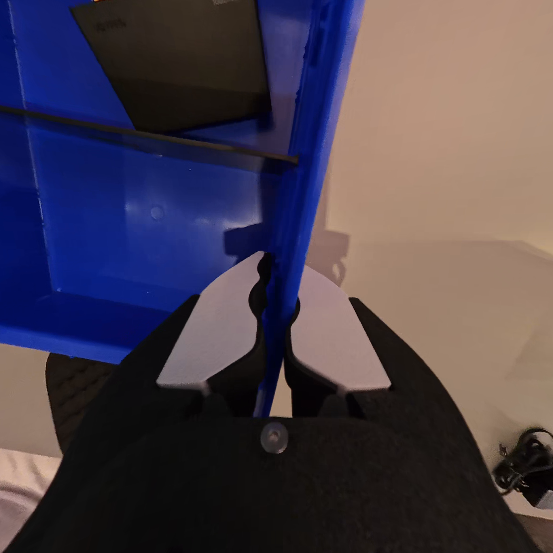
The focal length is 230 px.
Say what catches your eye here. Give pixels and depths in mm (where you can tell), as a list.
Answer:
- divider (149, 139): 107 mm
- black switch (182, 60): 115 mm
- coiled cord (524, 473)

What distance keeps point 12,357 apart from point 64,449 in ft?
0.359

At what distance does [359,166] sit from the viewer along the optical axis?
163mm

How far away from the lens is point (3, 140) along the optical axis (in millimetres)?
151

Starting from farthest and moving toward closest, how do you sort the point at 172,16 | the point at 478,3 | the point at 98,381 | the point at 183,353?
1. the point at 98,381
2. the point at 478,3
3. the point at 172,16
4. the point at 183,353

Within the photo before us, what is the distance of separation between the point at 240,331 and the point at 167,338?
2.3cm

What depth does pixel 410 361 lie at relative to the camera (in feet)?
0.229

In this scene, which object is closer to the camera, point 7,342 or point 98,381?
point 7,342

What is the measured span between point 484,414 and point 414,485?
0.914 ft

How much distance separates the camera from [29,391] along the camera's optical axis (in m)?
0.247

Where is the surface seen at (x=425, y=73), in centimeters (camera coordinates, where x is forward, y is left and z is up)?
(14.4, -9.3, 12.6)

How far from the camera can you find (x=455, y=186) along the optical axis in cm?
16.3

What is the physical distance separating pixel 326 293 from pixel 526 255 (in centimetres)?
18.8

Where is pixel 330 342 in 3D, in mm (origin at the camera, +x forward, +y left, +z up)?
(75, -18, -21)

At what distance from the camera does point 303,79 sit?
129mm

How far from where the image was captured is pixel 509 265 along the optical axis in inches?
7.04

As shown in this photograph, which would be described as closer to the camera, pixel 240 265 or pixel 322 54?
pixel 322 54

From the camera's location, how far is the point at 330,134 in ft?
0.233
